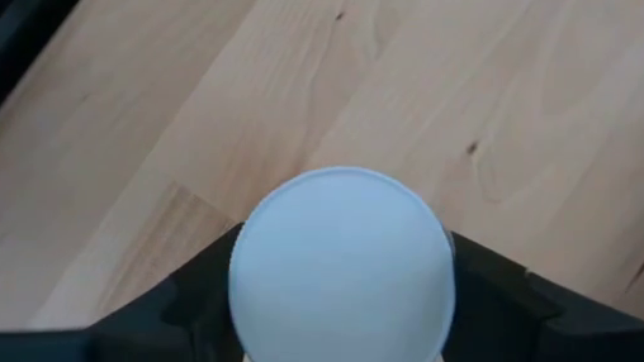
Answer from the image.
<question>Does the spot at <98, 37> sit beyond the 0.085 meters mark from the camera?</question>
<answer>yep</answer>
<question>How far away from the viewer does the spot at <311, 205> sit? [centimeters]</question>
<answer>8.2 centimeters</answer>
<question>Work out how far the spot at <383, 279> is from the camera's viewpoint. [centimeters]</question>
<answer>8.0 centimeters</answer>
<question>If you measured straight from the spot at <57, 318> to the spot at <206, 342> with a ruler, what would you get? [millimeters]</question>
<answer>108 millimeters</answer>
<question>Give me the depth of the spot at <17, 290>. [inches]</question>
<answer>5.4 inches</answer>
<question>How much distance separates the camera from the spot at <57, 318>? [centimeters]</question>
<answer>13.9 centimeters</answer>
